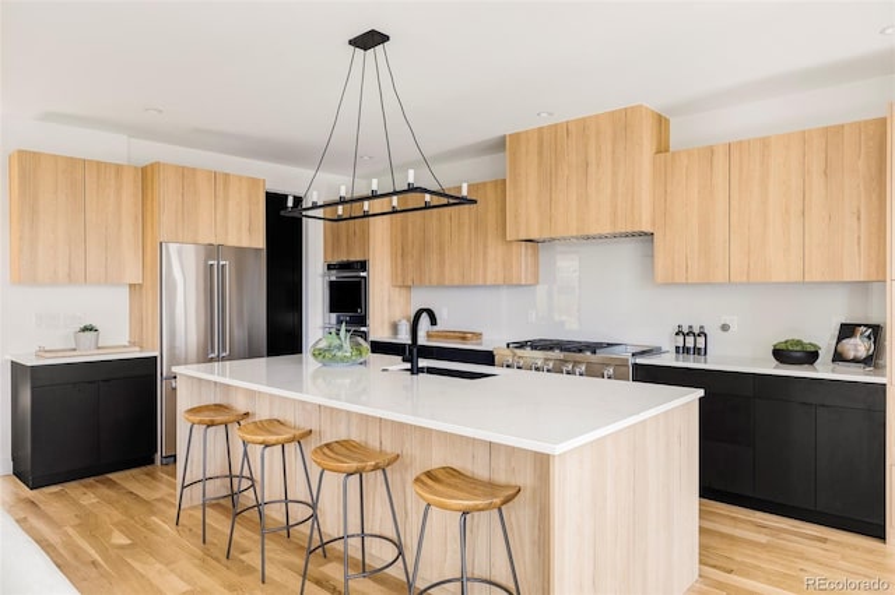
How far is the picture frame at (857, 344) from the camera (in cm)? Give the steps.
Edge pixels: (834, 344), (881, 344)
True size ≈ 28.5 cm
Size in the image = 881 − 834 = 47 px
Focal length ≈ 600 px
Distance from the camera = focal length × true size ÷ size in the image = 600 × 28.5 ÷ 47 = 363.8 cm
